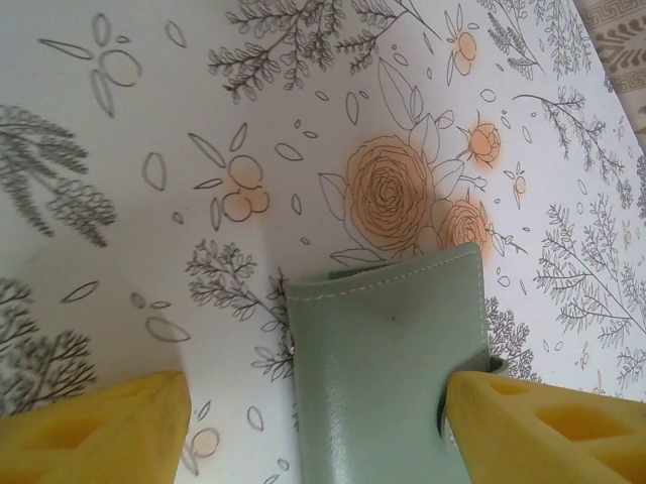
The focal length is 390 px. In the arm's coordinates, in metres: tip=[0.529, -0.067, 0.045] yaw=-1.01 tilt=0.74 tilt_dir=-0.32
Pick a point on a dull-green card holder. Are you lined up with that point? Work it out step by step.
Dull-green card holder: at (382, 335)
Going straight down, the gripper lands at: (314, 376)
Gap right in the picture ~ 0.018 m
Gap up in the picture ~ 0.009 m
Picture right, in the arm's axes = (cos(yaw), sin(yaw)) = (cos(-1.01), sin(-1.01)) = (0.532, -0.847)
Picture up, in the arm's axes = (-sin(yaw), cos(yaw)) = (0.847, 0.532)
Move = gap right * picture right + gap up * picture up = 0.018 * (0.532, -0.847) + 0.009 * (0.847, 0.532) = (0.017, -0.010) m
Goal = tip + move = (0.529, -0.067) + (0.017, -0.010) = (0.546, -0.077) m
Distance to move = sqrt(0.017**2 + (-0.010)**2) = 0.01972 m
Lined up (within 0.02 m)? 0.01972 < 0.02, so yes
